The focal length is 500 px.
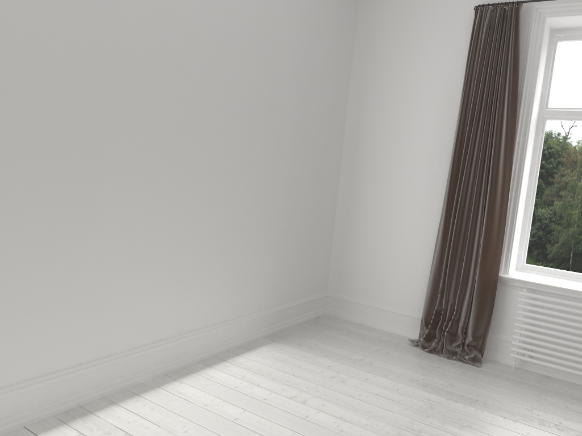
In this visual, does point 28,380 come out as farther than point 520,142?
No

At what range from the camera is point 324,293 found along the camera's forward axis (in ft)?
15.4

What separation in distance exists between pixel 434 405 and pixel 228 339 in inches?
56.7

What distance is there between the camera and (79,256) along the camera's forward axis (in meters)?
2.50

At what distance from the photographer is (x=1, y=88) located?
2.09 meters

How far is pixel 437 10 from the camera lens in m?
4.11

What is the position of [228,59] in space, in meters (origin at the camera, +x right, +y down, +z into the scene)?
(-0.40, -1.01, 3.19)

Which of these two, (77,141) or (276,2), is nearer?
(77,141)

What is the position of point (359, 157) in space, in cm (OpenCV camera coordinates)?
(62, -54, 453)

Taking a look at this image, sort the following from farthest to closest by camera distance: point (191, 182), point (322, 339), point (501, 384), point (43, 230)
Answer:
point (322, 339)
point (501, 384)
point (191, 182)
point (43, 230)

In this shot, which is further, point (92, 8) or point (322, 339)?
point (322, 339)

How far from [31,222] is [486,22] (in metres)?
3.41

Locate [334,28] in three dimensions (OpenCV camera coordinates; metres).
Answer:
(0.36, -1.59, 4.20)

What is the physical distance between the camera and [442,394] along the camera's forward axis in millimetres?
3184

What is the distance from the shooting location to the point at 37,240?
2307mm

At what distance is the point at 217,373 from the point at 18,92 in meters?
1.95

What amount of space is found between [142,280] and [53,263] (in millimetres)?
569

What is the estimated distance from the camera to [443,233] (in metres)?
4.01

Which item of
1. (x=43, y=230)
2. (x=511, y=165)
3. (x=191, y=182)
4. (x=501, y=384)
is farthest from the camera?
(x=511, y=165)

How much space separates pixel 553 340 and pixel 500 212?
38.8 inches

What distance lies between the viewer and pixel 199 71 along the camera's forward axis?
9.84 feet

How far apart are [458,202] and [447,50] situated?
1244 millimetres

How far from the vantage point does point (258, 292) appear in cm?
382
